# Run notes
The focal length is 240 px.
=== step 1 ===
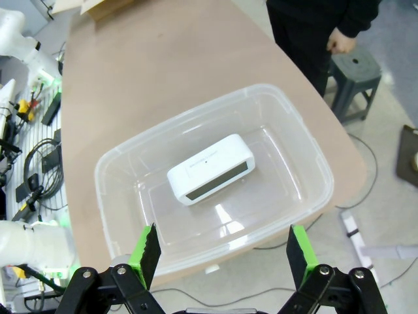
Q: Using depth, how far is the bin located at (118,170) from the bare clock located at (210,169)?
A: 16.8 centimeters
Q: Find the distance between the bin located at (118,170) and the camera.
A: 39.8 centimeters
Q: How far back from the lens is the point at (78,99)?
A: 58.8 centimeters
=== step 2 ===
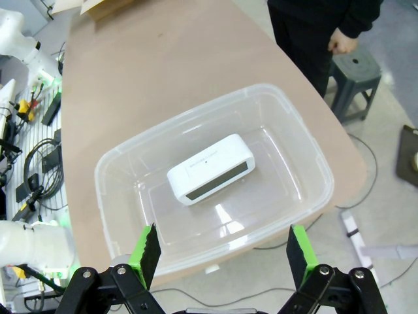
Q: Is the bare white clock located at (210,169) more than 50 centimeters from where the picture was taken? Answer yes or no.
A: no
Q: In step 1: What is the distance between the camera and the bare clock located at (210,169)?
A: 35.2 centimeters
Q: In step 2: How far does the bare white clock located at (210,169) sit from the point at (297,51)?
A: 58.9 centimeters
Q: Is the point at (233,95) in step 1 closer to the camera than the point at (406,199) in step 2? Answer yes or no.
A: yes
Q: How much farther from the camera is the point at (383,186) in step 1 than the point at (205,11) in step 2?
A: 52.9 centimeters
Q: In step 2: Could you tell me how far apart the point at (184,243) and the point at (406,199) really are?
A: 140.8 centimeters
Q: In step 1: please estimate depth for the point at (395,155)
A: 116.9 centimeters
